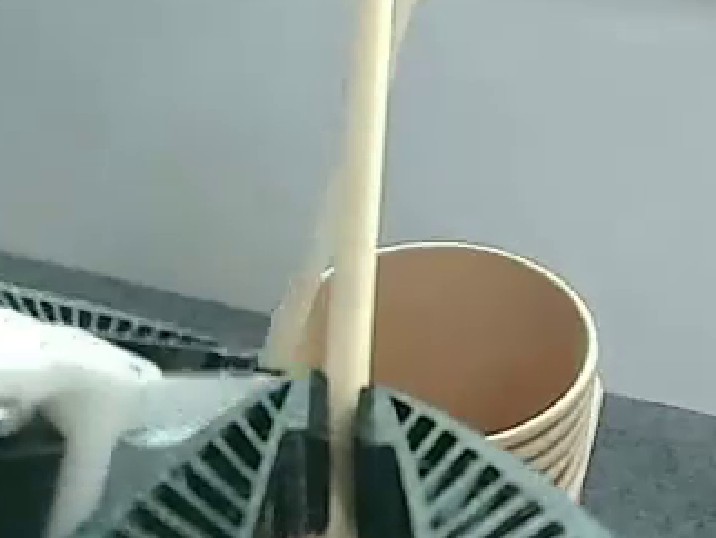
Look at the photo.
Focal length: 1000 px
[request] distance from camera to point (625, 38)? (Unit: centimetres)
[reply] 42.2
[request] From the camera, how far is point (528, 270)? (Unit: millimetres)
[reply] 255
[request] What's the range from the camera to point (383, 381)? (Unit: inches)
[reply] 11.2
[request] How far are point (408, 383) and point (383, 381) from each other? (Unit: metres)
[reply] 0.007
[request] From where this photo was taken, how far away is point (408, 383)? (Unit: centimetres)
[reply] 28.5
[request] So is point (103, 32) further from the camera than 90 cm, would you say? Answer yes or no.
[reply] no
